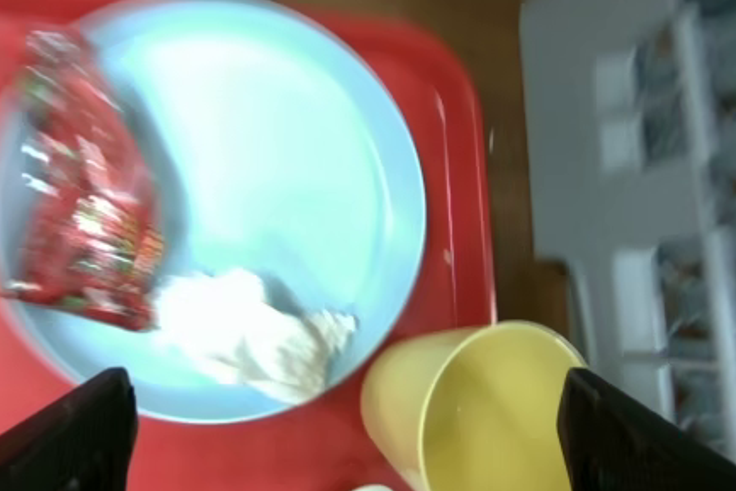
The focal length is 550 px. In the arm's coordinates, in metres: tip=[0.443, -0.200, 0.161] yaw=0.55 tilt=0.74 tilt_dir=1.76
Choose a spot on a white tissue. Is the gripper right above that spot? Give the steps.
White tissue: at (259, 347)
Going straight down, the gripper lands at: (246, 359)
Error right in the picture ≈ 0.005 m
Error up in the picture ≈ 0.004 m
Picture right, in the arm's axes = (cos(yaw), sin(yaw)) = (cos(0.55), sin(0.55)) = (0.853, 0.523)
Picture up, in the arm's axes = (-sin(yaw), cos(yaw)) = (-0.523, 0.853)
Move = error right × picture right + error up × picture up = 0.005 × (0.853, 0.523) + 0.004 × (-0.523, 0.853) = (0.002, 0.006) m
Goal = tip + move = (0.443, -0.200) + (0.002, 0.006) = (0.445, -0.194) m
Distance to move = √(0.002² + 0.006²) = 0.006 m
Lined up (within 0.02 m)? 0.006 < 0.02, so yes
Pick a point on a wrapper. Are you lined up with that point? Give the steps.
Wrapper: at (92, 240)
Going straight down, the gripper lands at: (246, 359)
Error right in the picture ≈ -0.062 m
Error up in the picture ≈ 0.045 m
Picture right, in the arm's axes = (cos(yaw), sin(yaw)) = (cos(0.55), sin(0.55)) = (0.853, 0.523)
Picture up, in the arm's axes = (-sin(yaw), cos(yaw)) = (-0.523, 0.853)
Move = error right × picture right + error up × picture up = -0.062 × (0.853, 0.523) + 0.045 × (-0.523, 0.853) = (-0.076, 0.006) m
Goal = tip + move = (0.443, -0.200) + (-0.076, 0.006) = (0.367, -0.194) m
Distance to move = √((-0.076)² + 0.006²) = 0.076 m
Lined up (within 0.02 m)? 0.076 ≥ 0.02, so no
